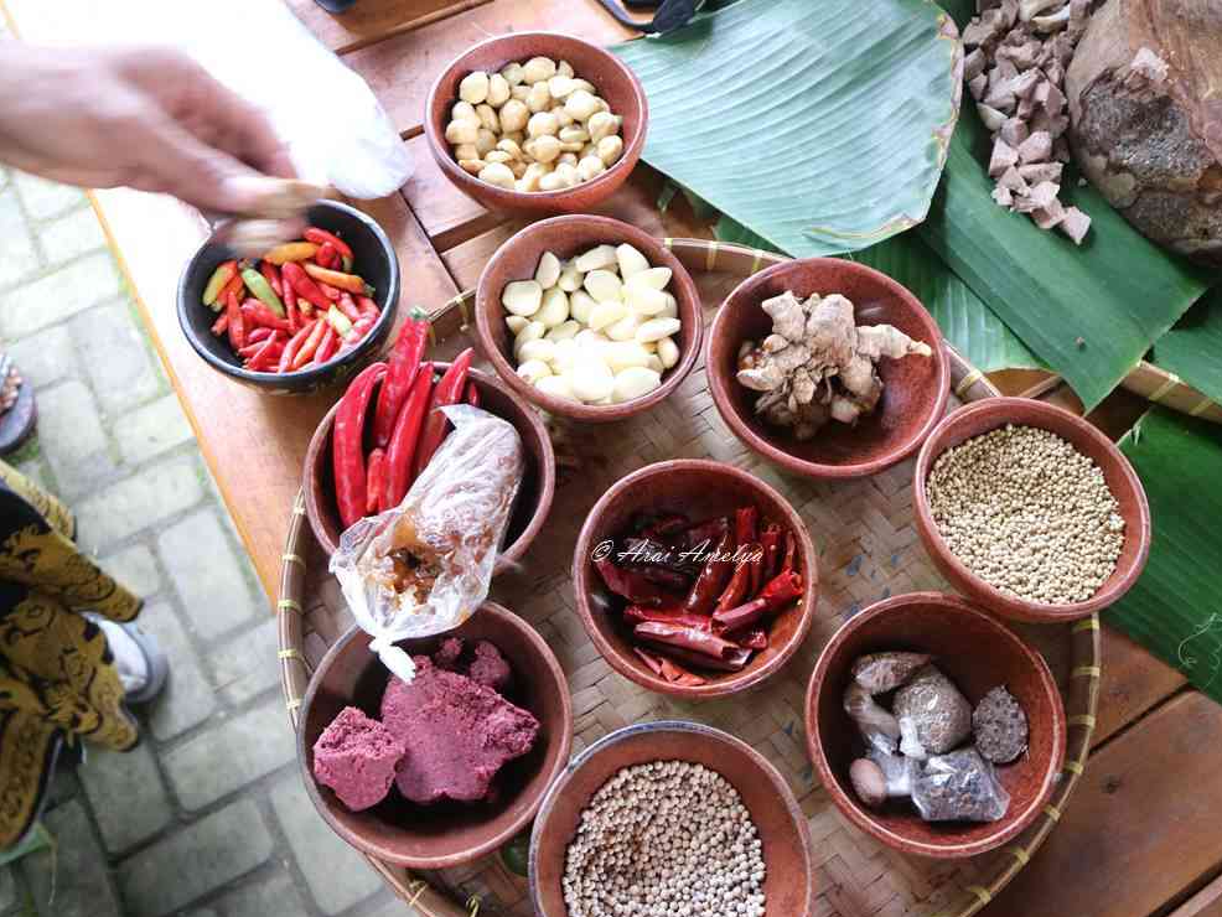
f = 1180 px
the brown clay bowl seen at (x=973, y=675) z-depth: 59.2 cm.
the bowl of dried spice seen at (x=933, y=725) depth from viewpoint: 56.6 cm.
distance from point (x=754, y=816) to the plastic wrapped spice seen at (x=435, y=539): 20.1 cm.
